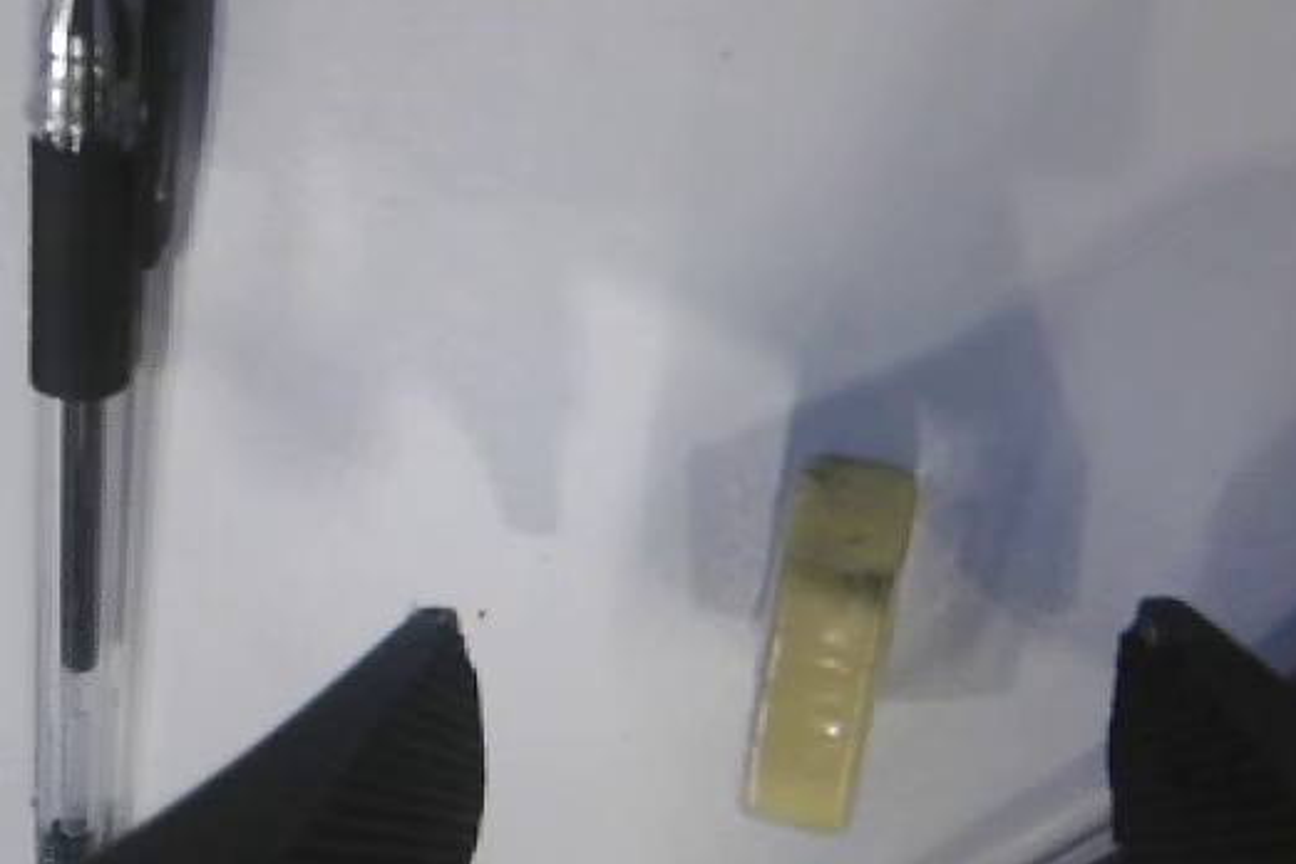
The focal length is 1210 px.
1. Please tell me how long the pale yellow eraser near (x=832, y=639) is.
39 millimeters
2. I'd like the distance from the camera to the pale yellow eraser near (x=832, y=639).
116 millimeters
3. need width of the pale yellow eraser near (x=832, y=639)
11 millimeters
